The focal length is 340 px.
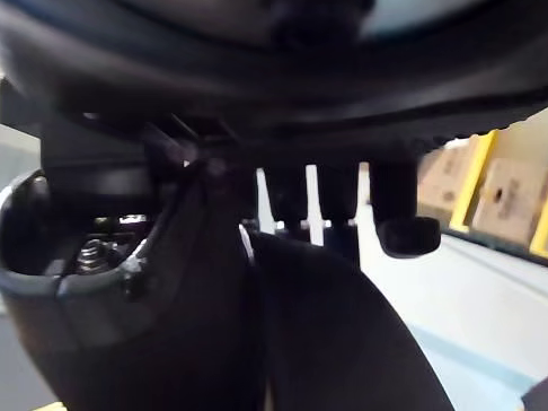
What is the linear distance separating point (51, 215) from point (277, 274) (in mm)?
52

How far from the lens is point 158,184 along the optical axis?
0.065 m

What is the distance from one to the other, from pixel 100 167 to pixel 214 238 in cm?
2.5

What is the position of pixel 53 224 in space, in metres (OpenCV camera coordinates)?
(-0.043, 0.004, 0.067)

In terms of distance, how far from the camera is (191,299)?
6.6 centimetres

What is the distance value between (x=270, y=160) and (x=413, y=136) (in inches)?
1.18

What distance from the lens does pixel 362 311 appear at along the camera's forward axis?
0.085m

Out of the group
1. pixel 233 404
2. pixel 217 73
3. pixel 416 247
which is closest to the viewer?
pixel 217 73

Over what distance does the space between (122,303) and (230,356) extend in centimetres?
2.7

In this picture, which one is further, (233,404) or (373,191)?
(373,191)

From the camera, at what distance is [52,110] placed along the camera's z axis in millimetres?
61

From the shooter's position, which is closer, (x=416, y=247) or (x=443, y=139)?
(x=443, y=139)

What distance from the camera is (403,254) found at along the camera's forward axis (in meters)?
0.129

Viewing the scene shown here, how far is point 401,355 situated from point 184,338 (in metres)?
0.050

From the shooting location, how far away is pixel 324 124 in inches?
2.42

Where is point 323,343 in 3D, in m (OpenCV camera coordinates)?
(0.012, 0.032, 0.079)

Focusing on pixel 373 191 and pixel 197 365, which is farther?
pixel 373 191

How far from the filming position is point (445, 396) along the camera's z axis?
0.249 feet

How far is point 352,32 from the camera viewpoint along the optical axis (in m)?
0.052

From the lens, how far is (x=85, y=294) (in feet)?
0.182

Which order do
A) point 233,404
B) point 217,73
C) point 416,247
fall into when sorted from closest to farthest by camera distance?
1. point 217,73
2. point 233,404
3. point 416,247

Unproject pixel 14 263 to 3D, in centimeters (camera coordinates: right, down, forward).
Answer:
(-4.7, 1.1, 6.2)

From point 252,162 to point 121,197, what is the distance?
2.8 cm
